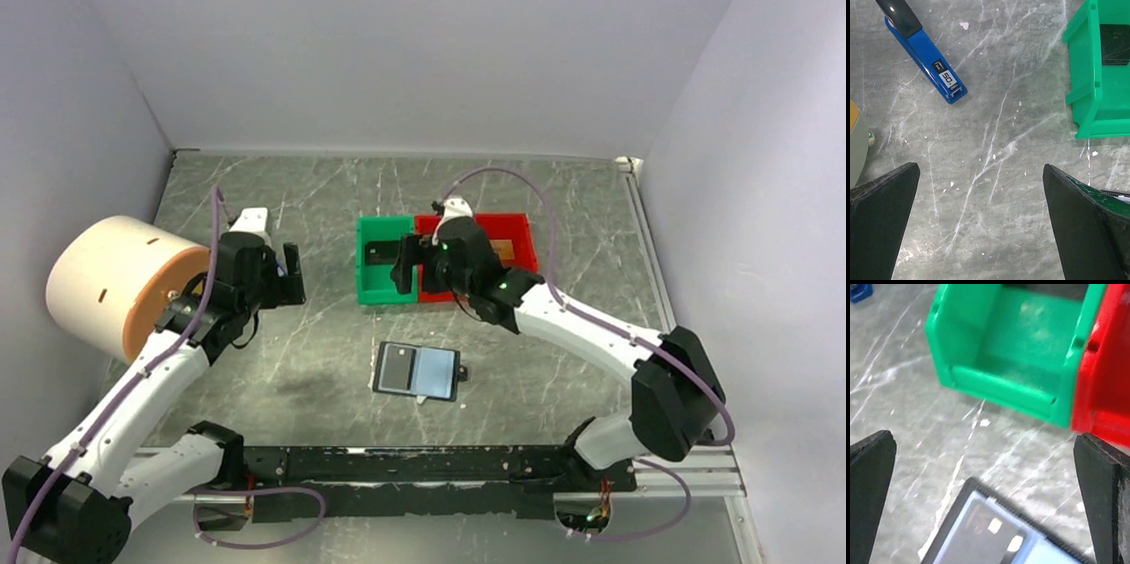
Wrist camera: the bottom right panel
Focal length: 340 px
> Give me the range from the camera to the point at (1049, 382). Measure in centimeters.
about 29.9 cm
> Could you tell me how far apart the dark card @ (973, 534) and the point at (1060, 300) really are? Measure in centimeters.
about 22.5 cm
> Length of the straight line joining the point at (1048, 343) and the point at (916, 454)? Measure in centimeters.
about 16.9 cm
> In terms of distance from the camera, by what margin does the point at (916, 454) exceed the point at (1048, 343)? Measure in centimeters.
about 4.8 cm
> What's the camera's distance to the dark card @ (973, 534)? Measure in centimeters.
about 31.5 cm
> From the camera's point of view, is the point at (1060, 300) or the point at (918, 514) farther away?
the point at (918, 514)
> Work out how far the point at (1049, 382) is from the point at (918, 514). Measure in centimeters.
about 18.2 cm
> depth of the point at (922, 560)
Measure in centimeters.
about 33.6 cm
